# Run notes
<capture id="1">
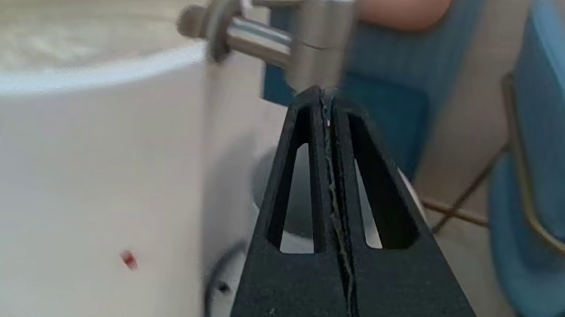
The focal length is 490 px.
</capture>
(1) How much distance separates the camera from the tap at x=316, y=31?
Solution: ~0.21 m
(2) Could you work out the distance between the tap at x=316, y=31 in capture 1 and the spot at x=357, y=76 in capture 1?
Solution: ~1.11 m
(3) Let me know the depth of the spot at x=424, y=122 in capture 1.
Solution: ~1.23 m
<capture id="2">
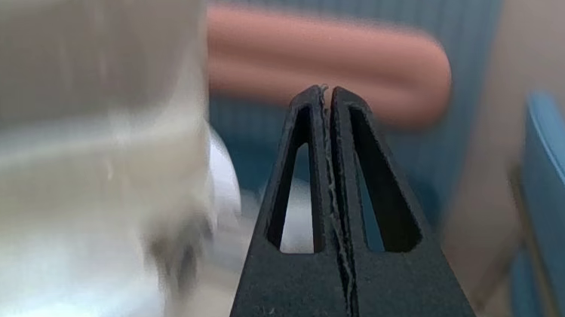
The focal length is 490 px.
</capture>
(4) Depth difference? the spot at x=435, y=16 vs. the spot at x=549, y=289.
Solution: ~0.28 m
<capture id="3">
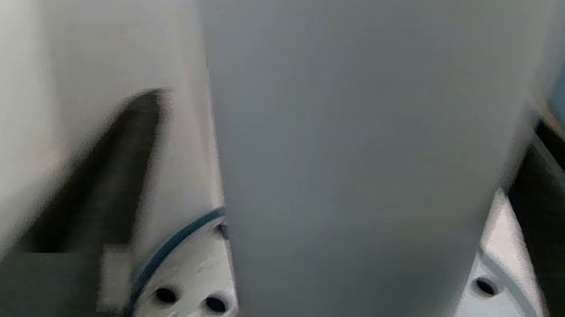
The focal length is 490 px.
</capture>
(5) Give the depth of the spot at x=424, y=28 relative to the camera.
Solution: ~0.07 m
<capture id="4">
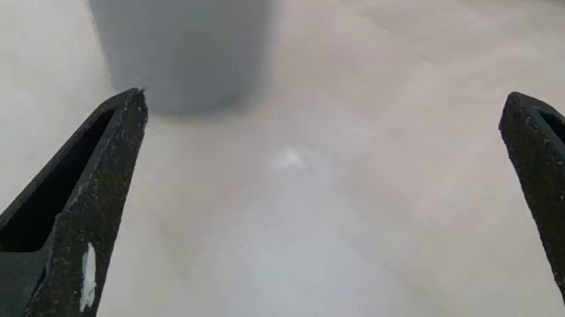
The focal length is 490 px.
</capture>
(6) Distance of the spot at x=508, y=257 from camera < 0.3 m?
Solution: yes
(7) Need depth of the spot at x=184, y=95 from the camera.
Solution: ~0.17 m
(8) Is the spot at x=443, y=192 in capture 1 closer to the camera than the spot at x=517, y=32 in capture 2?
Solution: no
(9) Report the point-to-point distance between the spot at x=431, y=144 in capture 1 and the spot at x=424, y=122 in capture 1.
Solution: ~0.18 m
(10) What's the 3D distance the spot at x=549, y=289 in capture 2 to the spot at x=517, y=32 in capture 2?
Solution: ~0.54 m
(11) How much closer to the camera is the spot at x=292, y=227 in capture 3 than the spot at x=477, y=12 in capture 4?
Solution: 0.15 m
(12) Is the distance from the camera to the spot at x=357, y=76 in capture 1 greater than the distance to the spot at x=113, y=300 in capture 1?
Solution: yes
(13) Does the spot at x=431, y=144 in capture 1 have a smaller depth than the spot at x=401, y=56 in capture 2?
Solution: no
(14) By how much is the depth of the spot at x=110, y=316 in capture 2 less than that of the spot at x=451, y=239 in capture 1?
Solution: 1.27 m
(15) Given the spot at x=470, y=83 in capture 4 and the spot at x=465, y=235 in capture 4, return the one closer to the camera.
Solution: the spot at x=465, y=235 in capture 4
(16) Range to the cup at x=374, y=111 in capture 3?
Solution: ~0.07 m
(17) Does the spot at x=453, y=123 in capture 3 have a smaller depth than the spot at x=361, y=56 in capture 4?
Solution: yes
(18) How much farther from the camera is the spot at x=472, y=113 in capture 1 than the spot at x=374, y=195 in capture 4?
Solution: 1.12 m
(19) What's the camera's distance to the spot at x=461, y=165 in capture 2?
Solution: ~1.21 m
